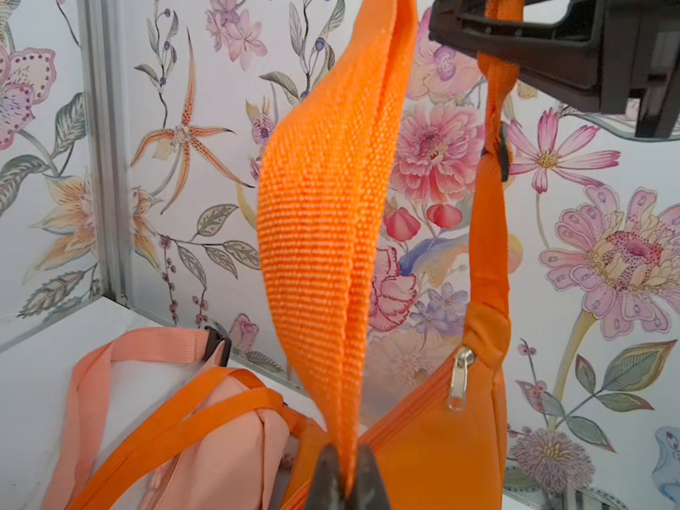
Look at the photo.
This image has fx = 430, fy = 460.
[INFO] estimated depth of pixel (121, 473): 422 mm.
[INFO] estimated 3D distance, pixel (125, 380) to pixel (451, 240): 444 mm.
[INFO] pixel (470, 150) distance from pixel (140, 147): 481 mm.
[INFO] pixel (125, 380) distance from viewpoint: 567 mm.
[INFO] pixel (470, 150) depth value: 440 mm.
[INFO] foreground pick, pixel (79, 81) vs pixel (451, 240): Pixel (451, 240).
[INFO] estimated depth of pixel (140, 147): 640 mm.
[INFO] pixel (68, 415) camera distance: 495 mm.
